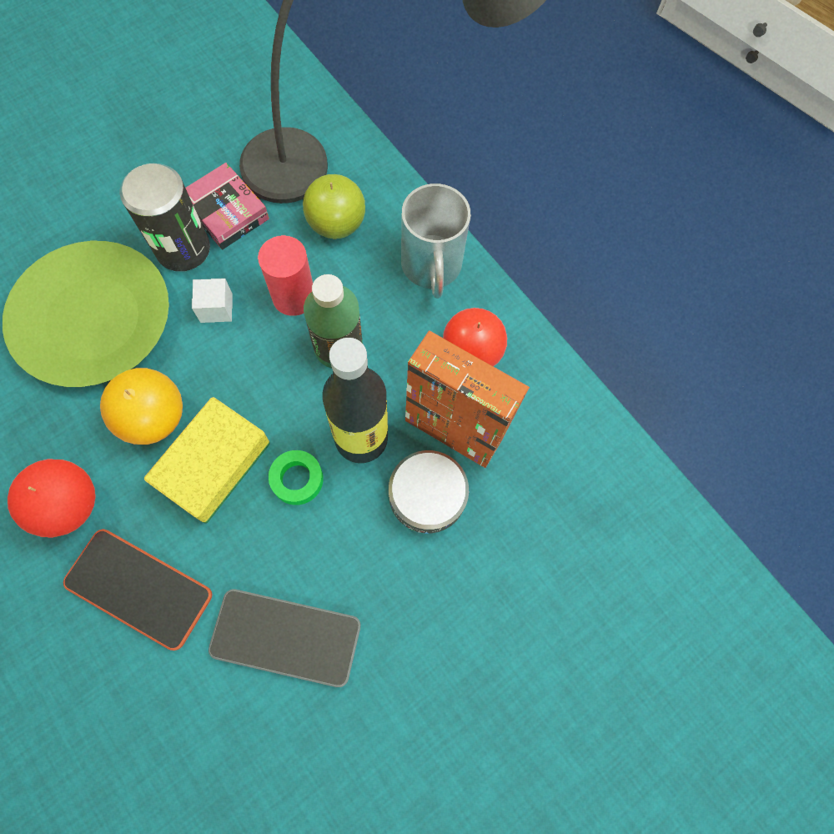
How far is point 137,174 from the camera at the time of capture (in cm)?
73.0

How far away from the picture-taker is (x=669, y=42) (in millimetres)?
1763

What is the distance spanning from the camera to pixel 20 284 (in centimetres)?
79.9

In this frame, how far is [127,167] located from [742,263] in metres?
1.303

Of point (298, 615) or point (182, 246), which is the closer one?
point (298, 615)

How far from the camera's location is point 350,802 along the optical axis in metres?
0.658

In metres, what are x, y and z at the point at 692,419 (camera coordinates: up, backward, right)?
(-0.006, -1.438, 0.576)

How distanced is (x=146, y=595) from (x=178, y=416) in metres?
0.187

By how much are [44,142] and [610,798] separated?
39.66 inches

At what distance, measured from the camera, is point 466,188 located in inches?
63.08

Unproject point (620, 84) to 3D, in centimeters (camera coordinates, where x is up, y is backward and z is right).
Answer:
(82.8, -171.4, 50.8)

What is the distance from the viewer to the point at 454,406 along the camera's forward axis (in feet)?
2.133

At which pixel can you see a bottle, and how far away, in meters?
[331, 315], 0.693 meters

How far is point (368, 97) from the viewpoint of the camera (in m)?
1.678

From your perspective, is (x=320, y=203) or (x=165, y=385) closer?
(x=165, y=385)

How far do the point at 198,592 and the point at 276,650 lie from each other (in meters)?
0.100

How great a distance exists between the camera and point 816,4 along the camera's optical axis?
5.322 ft
